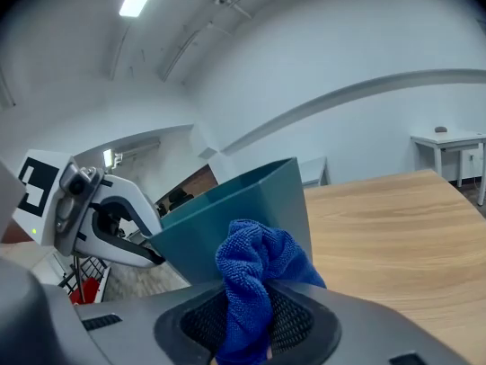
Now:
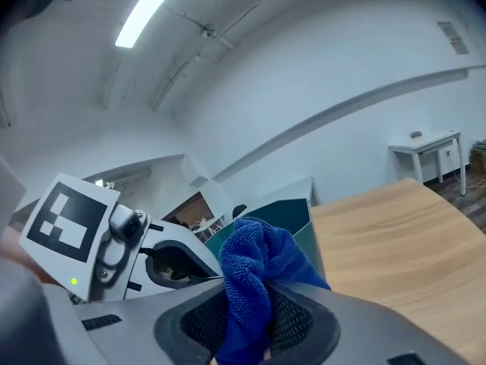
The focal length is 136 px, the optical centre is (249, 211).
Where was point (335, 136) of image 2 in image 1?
[355, 116]
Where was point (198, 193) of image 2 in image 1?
[207, 166]
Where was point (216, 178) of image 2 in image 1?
[225, 151]
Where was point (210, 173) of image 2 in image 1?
[219, 145]
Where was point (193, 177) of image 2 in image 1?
[202, 149]
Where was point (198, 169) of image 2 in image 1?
[207, 141]
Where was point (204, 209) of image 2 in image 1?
[212, 182]
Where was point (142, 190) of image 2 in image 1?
[151, 161]
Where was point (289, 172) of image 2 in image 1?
[302, 149]
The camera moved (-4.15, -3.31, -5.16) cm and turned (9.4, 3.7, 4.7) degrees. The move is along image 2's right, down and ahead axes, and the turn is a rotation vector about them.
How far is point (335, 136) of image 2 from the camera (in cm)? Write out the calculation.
Match in image 1: (355, 116)
Lens distortion: too large to triangulate
Depth by eye ≈ 154.6 cm
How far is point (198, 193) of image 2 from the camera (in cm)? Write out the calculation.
Match in image 1: (207, 166)
Lens distortion: small
Without the rotation = (207, 166) rotated by (-9.4, -3.7, -4.7) degrees = (196, 193)
Shift in x = 196 - 198 = -2 px, too small to triangulate
Depth by eye ≈ 299.2 cm
